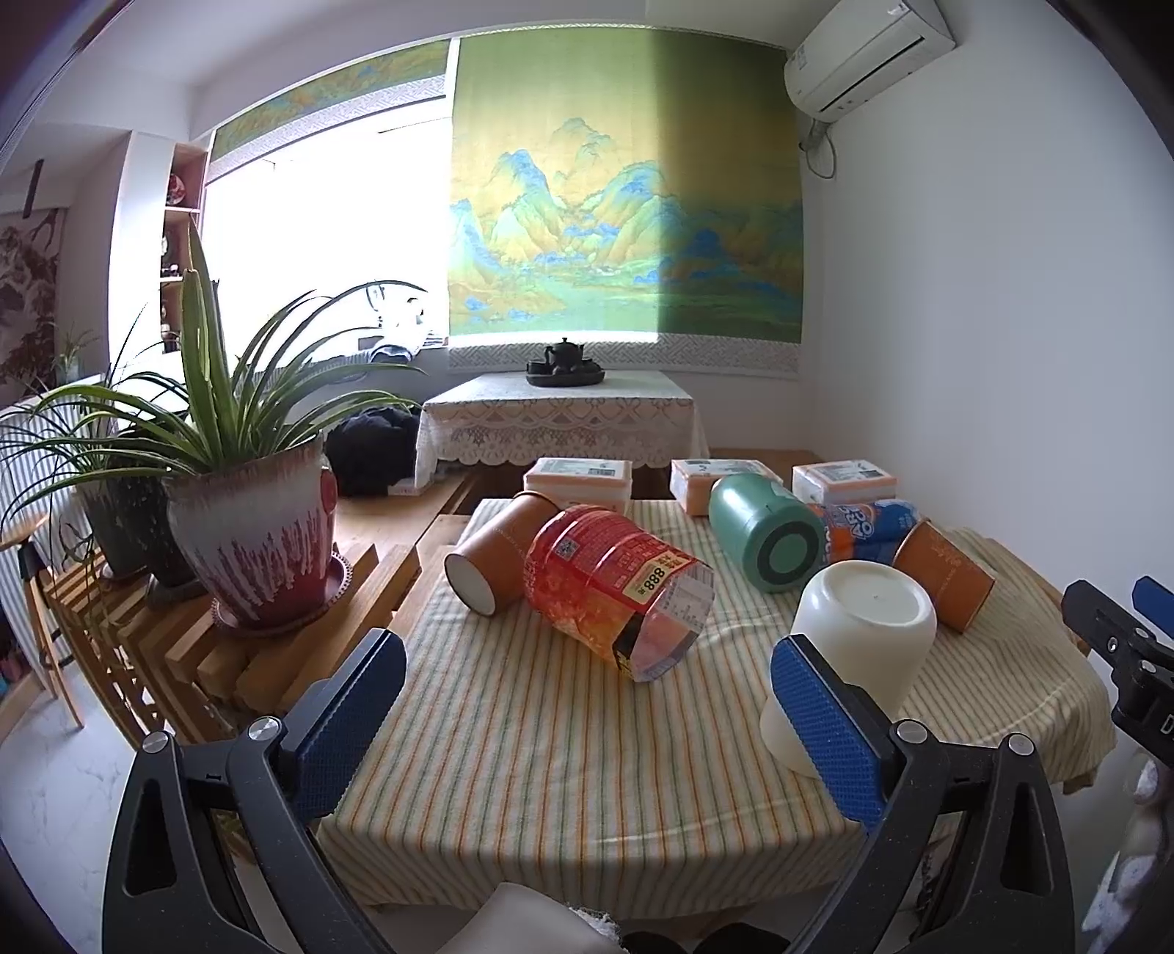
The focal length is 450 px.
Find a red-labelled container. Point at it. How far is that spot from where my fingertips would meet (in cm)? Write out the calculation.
Where the fingertips would meet: at (588, 616), depth ≈ 13.1 cm
Red-labelled container: at (609, 584), depth ≈ 23.9 cm
Ahead = object depth - fingertip depth = 23.9 - 13.1 = 10.8 cm
Right of the fingertips ≈ 1.1 cm
Down from the fingertips ≈ 1.1 cm
Straight-line distance = √(ahead² + right² + down²) = √(10.8² + 1.1² + 1.1²) = 10.9 cm
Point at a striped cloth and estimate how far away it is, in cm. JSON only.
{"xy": [519, 759], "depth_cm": 20.1}
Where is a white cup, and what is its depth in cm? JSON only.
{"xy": [870, 621], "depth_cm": 15.5}
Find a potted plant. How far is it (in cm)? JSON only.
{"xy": [250, 488], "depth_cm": 24.6}
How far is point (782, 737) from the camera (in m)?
0.190
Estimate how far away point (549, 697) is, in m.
0.244
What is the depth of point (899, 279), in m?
1.057
